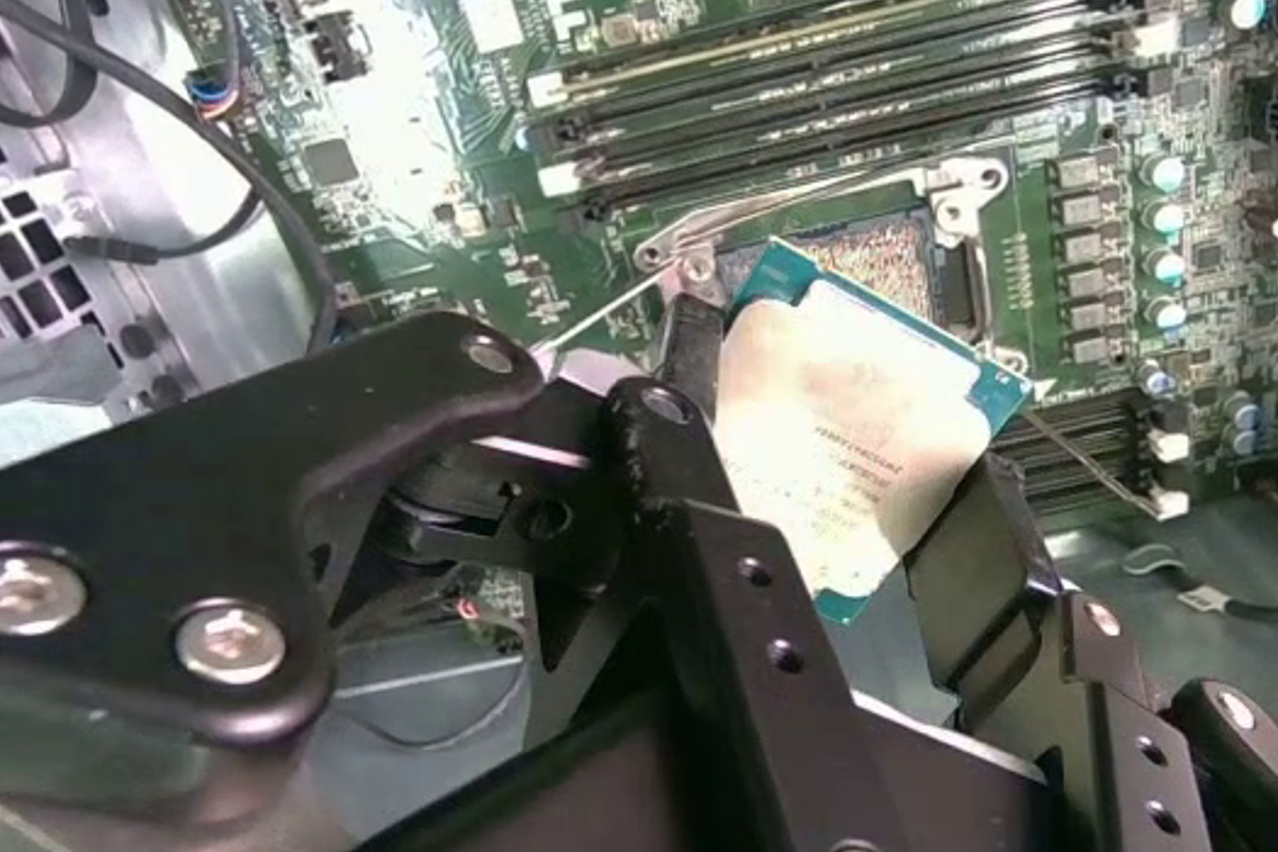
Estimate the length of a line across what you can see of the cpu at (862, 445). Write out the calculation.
True size ≈ 4.2 cm
Endpoints: (727, 338), (940, 507)
Apparent size = √((940 − 727)² + (507 − 338)²) = 272 px
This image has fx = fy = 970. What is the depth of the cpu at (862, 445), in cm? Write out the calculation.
Depth = focal length × true size ÷ apparent size = 970 × 4.2 ÷ 272 = 15.0 cm
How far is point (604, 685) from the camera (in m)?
0.093
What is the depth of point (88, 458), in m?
0.068
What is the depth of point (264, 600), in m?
0.065
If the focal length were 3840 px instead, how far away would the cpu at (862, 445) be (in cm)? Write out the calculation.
Depth = focal length × true size ÷ apparent size = 3840 × 4.2 ÷ 272 = 59.3 cm
